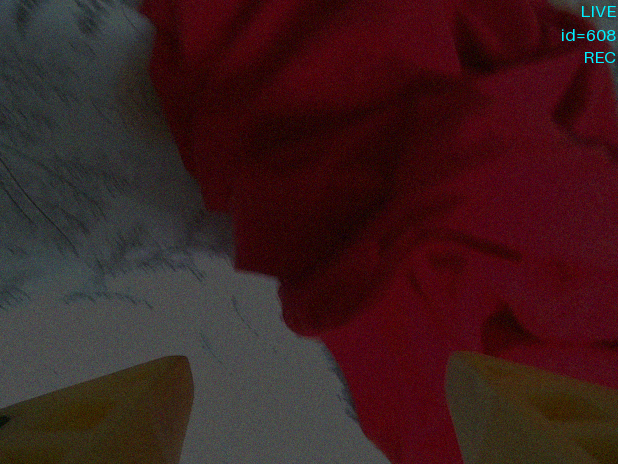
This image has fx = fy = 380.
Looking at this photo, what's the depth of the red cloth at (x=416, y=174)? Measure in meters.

0.129 m.

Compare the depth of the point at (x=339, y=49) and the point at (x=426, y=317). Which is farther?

The point at (x=426, y=317).

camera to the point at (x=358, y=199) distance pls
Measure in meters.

0.135 m.

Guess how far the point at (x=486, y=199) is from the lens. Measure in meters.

0.127 m.

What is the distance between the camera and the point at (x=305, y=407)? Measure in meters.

0.187 m.

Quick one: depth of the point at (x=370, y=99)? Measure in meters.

0.139 m.

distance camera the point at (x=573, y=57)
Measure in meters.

0.136 m.

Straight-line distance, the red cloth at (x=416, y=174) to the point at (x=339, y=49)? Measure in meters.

0.052 m.

